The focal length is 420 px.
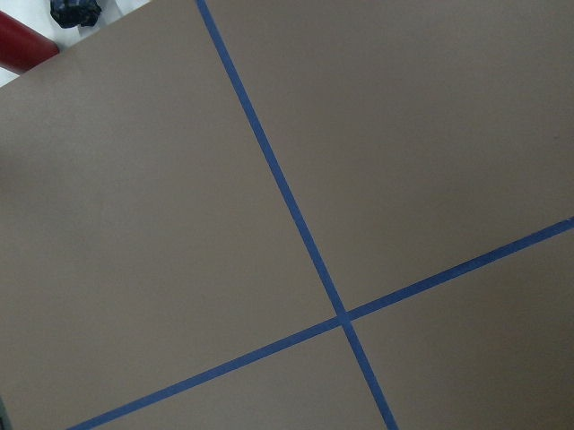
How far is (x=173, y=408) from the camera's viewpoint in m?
0.438

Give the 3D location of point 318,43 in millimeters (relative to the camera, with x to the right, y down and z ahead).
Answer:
(33, -182, 435)

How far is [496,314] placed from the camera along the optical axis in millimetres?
405

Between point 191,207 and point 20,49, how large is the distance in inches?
12.10

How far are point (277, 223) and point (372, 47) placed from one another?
206mm

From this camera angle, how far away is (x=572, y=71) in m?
0.405

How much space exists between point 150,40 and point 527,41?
0.390 meters

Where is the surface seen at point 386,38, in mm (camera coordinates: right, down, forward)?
(101, -184, 427)

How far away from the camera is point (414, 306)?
41.4cm

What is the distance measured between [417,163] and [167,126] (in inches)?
10.44

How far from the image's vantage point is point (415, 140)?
0.420 meters

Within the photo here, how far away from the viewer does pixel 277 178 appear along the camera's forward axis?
43.4 centimetres

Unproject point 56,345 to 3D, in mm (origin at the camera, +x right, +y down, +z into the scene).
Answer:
(-252, 139, 453)

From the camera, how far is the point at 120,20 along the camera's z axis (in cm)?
46.0

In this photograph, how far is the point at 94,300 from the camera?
451 mm

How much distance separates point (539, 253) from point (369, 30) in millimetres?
280

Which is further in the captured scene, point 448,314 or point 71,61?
point 71,61

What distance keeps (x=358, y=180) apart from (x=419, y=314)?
0.147m

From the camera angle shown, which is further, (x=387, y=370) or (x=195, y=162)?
(x=195, y=162)

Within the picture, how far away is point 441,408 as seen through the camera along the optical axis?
40.8 cm

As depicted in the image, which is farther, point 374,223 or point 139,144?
point 139,144
